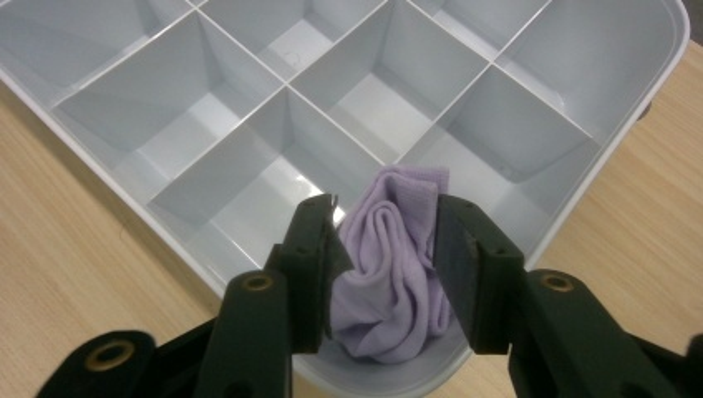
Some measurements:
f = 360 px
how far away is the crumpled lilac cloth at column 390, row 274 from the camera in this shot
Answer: 128 mm
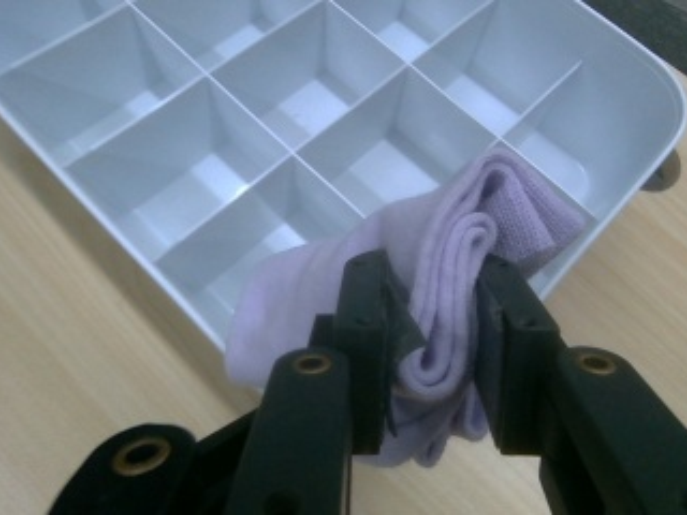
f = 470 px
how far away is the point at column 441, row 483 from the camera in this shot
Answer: 223 mm
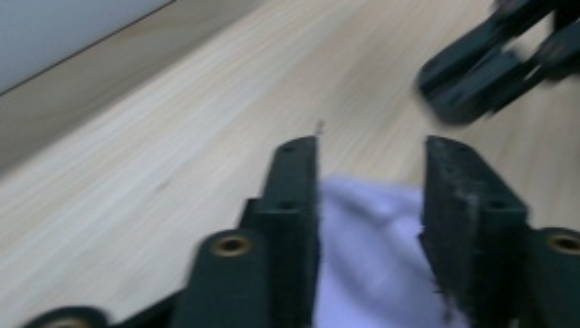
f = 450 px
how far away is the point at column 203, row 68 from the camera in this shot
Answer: 220 mm
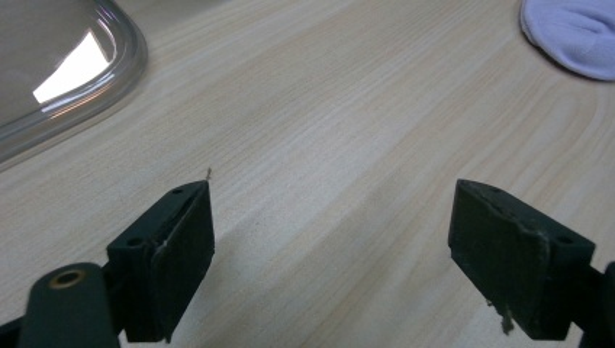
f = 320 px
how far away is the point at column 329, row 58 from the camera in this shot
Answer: 166 mm
